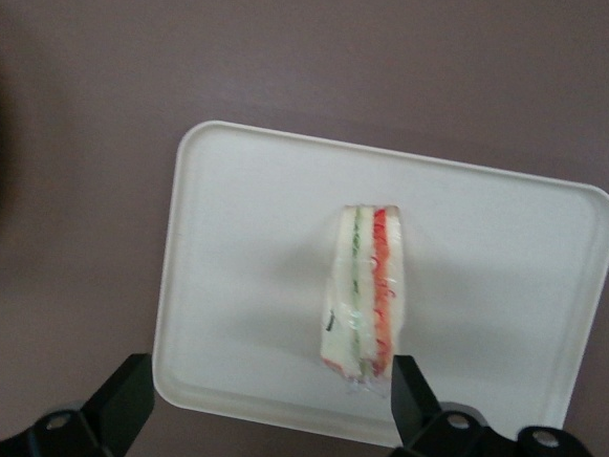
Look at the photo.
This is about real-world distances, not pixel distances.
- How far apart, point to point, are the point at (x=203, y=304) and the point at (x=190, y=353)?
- 50mm
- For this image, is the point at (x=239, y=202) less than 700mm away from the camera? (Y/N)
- Y
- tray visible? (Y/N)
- Y
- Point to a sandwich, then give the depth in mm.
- (x=364, y=292), 316mm
